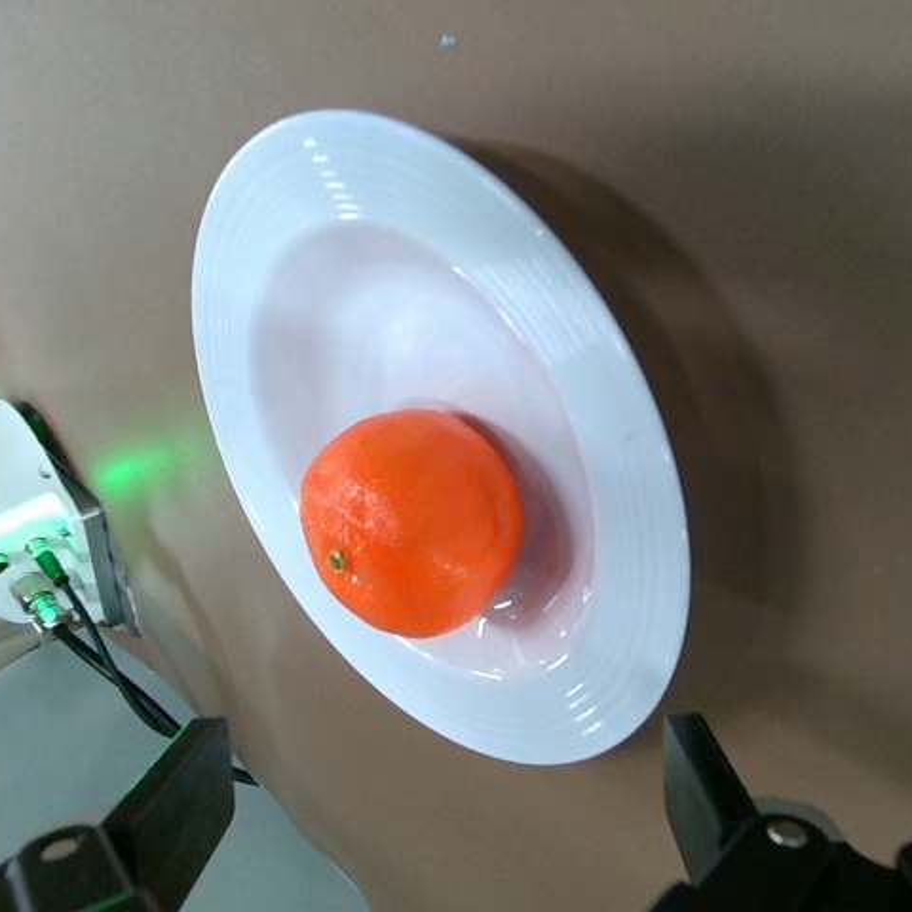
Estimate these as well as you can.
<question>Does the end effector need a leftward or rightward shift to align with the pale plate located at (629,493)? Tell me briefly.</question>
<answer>Right, as far as I can tell.</answer>
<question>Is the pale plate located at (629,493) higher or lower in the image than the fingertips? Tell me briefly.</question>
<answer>In the image, the pale plate located at (629,493) appears higher than the fingertips.</answer>
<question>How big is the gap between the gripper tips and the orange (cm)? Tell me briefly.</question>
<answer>Something like 6.9 cm.</answer>
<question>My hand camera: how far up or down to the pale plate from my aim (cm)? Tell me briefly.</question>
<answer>Estimate: 4.9 cm up.</answer>
